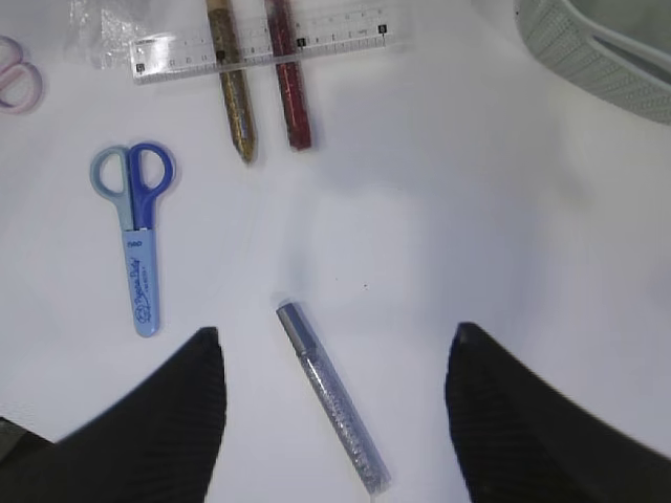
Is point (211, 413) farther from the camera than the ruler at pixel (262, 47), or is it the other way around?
The ruler at pixel (262, 47) sits farther back.
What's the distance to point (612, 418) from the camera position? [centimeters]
About 31.7 cm from the camera.
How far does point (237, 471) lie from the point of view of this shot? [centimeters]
Its depth is about 32.9 cm.
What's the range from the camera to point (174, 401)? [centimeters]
Around 8.6 cm.
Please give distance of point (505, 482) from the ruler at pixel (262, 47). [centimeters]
Close to 29.5 cm.
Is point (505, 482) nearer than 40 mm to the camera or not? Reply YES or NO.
NO
